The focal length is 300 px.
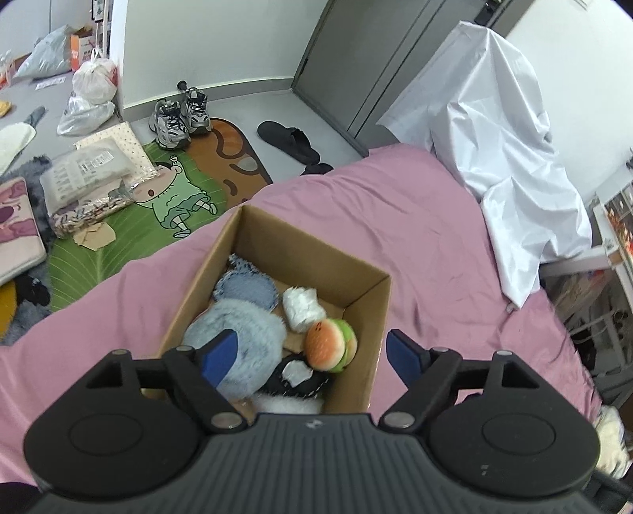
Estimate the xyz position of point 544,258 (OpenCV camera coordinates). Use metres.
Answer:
(0.596, -0.014, 0.590)

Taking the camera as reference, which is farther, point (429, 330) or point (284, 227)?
point (429, 330)

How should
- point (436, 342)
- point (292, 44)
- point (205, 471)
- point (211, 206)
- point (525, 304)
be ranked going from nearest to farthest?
point (205, 471)
point (436, 342)
point (525, 304)
point (211, 206)
point (292, 44)

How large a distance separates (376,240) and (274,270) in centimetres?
15.9

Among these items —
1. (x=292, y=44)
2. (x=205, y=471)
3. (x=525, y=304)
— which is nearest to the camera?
(x=205, y=471)

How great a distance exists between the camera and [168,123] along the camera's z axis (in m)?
0.845

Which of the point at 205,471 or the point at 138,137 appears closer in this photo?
the point at 205,471

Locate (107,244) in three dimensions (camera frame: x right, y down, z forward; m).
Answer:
(-0.567, -0.055, 0.665)

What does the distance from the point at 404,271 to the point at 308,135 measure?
1.020 meters

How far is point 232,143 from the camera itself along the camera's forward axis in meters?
1.019

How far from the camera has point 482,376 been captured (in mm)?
82

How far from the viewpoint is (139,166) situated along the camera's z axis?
0.797m

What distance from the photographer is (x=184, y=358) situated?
0.087 metres

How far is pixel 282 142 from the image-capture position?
1066 mm

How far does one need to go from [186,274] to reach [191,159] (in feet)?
2.595

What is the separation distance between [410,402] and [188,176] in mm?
969

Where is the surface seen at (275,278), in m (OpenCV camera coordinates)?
(-0.040, 0.015, 0.306)

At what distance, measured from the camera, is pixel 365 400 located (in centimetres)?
19.8

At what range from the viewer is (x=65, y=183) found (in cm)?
61.7

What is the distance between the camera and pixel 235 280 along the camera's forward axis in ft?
0.895

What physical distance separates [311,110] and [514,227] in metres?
1.131

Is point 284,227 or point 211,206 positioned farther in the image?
point 211,206

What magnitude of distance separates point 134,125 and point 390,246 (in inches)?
42.15
